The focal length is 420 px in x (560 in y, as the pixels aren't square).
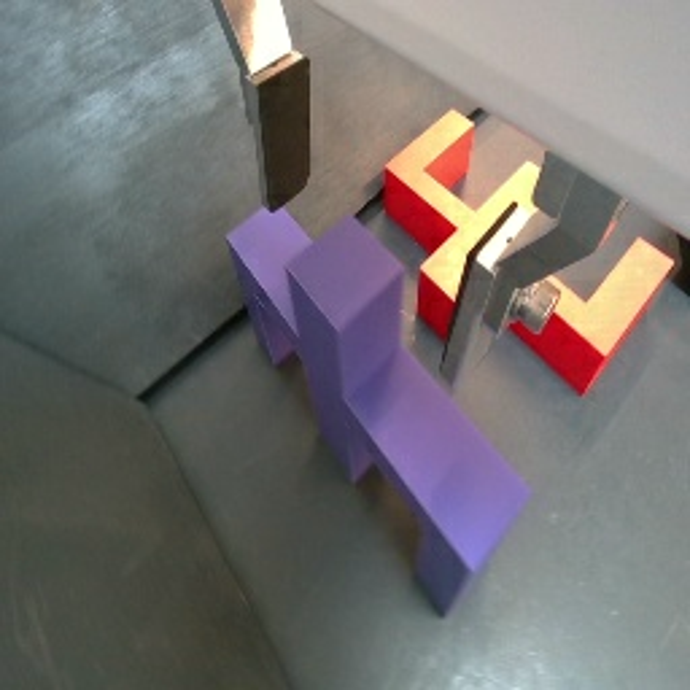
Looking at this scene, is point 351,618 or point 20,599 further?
point 351,618

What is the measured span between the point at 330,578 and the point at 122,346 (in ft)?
0.49

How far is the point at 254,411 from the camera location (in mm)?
242

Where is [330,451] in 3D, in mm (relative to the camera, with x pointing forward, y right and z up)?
(227, -4, -42)

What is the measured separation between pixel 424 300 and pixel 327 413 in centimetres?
8.9

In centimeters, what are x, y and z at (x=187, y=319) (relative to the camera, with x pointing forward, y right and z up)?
(25.2, -9.0, 1.3)

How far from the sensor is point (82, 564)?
0.520 feet

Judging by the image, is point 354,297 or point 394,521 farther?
point 394,521

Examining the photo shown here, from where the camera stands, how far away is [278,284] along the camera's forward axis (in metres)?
0.19

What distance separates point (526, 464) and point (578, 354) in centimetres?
5.1

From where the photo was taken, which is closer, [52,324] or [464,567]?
[464,567]

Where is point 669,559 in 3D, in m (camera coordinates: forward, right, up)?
(0.191, 0.152, -0.072)

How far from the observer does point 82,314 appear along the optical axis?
23.2cm

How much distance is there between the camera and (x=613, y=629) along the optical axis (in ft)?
0.59

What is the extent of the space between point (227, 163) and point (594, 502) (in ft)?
0.81

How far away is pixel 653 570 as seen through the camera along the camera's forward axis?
0.19 metres

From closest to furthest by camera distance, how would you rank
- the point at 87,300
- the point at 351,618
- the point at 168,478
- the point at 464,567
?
the point at 464,567 < the point at 351,618 < the point at 168,478 < the point at 87,300

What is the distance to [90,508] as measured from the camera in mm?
176

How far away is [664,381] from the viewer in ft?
0.75

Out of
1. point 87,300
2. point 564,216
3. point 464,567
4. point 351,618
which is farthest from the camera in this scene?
point 87,300

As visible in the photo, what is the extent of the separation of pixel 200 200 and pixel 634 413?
25.9cm

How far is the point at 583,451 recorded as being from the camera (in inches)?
8.49

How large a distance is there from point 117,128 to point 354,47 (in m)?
0.16
